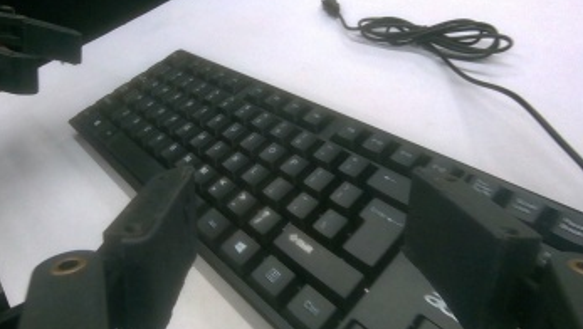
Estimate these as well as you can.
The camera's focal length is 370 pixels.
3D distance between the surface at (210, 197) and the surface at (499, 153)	17.5 cm
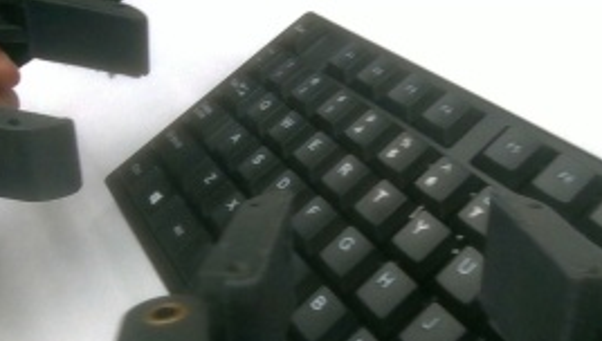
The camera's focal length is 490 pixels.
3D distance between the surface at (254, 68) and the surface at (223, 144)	4.6 cm
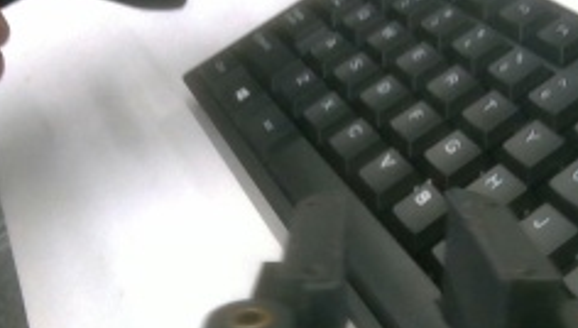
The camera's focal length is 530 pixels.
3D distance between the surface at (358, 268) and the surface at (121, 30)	22.7 cm
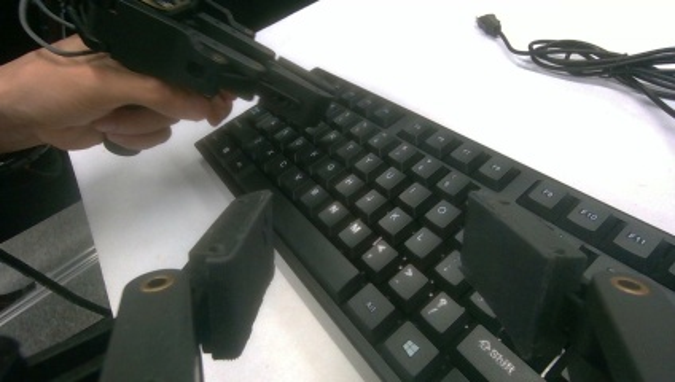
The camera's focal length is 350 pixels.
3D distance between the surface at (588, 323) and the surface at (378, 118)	19.1 cm
